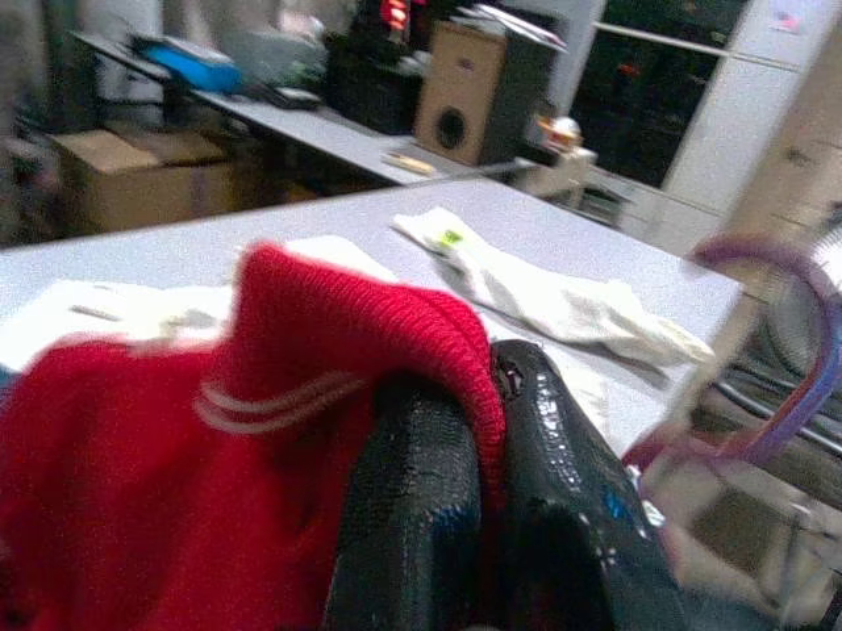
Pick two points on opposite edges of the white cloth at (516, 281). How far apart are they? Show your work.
Real span ≈ 50.2 cm
Opposite edges: (405, 235), (708, 360)
Span in pixels = √((708 - 405)² + (360 - 235)²) = 328 px
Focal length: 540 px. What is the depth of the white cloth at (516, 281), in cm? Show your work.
Distance from the camera = focal length · real span / span in pixels = 540 · 50.2 / 328 = 82.6 cm
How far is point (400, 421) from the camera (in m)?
0.067
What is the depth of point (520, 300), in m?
0.769
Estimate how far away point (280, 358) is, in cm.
8.7
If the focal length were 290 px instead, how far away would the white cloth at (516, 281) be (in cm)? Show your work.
Distance from the camera = focal length · real span / span in pixels = 290 · 50.2 / 328 = 44.4 cm
